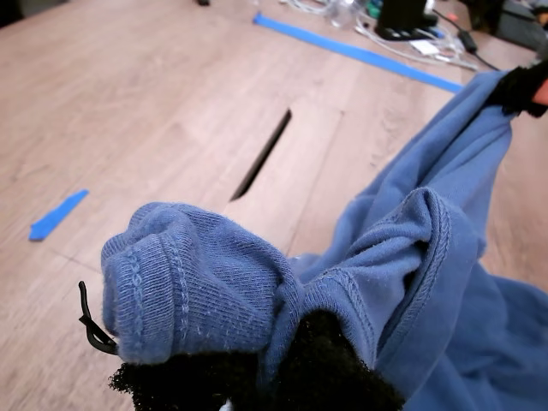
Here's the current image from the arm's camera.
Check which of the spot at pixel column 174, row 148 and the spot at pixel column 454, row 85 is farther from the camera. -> spot at pixel column 454, row 85
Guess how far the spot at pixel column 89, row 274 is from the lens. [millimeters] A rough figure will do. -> 269
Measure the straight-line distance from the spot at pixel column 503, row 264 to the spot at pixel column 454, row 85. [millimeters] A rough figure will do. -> 417
